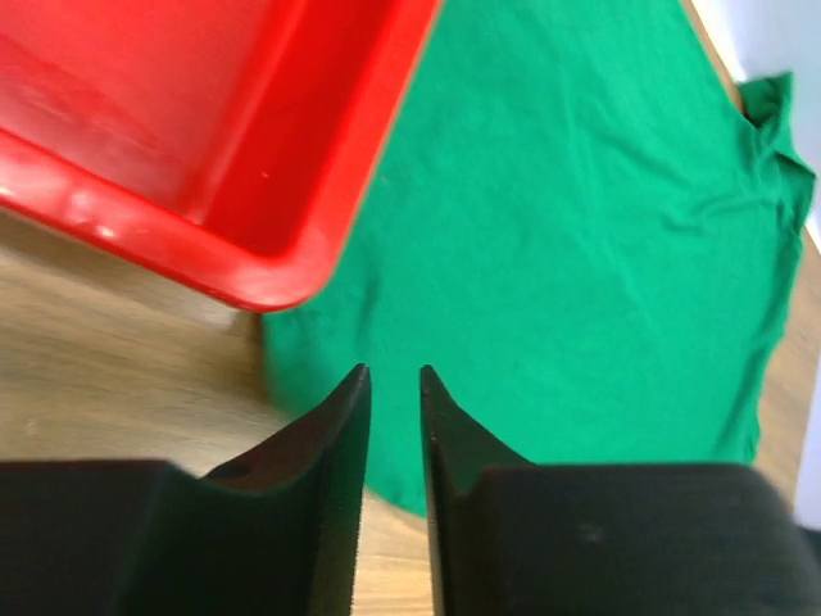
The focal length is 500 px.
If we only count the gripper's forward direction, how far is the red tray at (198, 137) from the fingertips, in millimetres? 86 millimetres
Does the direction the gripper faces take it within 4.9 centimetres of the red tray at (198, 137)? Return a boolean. false
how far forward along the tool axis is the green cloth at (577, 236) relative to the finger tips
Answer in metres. 0.178 metres
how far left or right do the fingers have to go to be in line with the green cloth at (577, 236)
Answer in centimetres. right: 11.8 centimetres
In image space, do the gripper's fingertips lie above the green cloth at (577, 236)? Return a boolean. false
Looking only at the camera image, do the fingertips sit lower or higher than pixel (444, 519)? higher
